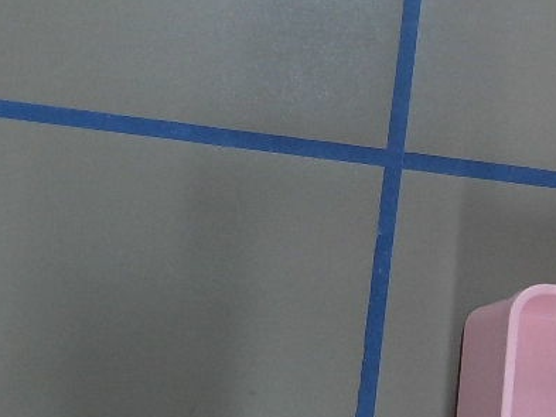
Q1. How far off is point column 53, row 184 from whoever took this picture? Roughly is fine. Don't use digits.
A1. thirty-seven centimetres

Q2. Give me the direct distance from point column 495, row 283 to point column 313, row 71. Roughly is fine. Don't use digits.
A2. sixteen centimetres

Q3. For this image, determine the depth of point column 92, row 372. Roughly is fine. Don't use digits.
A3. thirty-six centimetres

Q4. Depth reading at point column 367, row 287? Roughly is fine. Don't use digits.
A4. thirty-six centimetres

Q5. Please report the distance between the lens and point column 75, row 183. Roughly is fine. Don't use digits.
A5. thirty-seven centimetres

